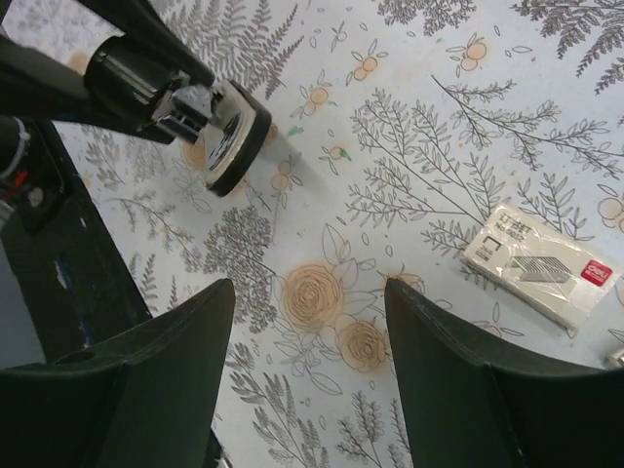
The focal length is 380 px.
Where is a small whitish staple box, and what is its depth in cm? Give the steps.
Location: (547, 268)
Edges: (519, 297), (562, 234)
Size in the image = sqrt((562 - 519)^2 + (297 - 234)^2) = 76 px
Real size: about 3.2 cm
Distance = focal length * real size / size in the image = 380 * 3.2 / 76 = 16.0 cm
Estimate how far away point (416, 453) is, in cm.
10.5
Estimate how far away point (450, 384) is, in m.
0.079
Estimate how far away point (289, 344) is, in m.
0.228
